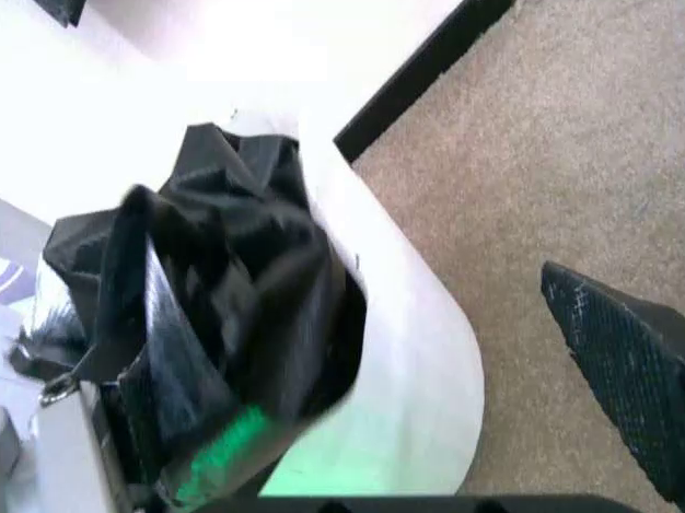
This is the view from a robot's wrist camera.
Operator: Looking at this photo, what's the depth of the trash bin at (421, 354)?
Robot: 26.5 centimeters
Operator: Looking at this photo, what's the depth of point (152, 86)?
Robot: 52.6 centimeters
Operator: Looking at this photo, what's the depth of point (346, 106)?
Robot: 57.5 centimeters
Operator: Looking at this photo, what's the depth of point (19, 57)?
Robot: 48.7 centimeters
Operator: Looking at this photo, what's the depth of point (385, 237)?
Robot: 25.9 centimeters
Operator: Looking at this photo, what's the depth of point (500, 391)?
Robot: 34.1 centimeters
